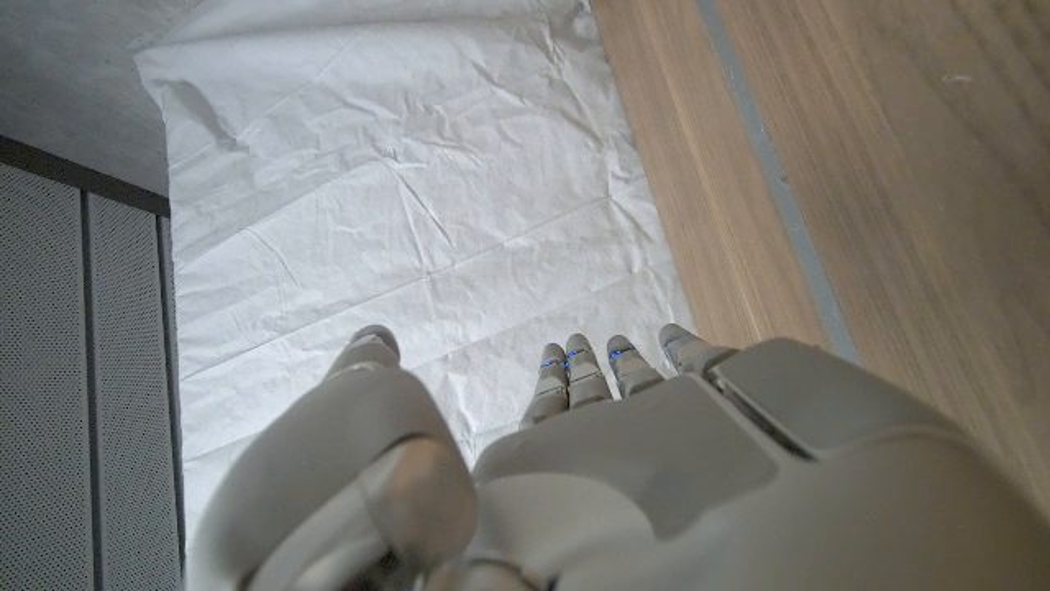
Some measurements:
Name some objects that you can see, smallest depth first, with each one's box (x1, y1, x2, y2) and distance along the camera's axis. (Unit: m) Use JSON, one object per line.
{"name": "white crumpled sheet", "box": [136, 0, 691, 532], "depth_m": 0.558}
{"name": "gray perforated panel", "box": [89, 195, 180, 589], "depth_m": 1.056}

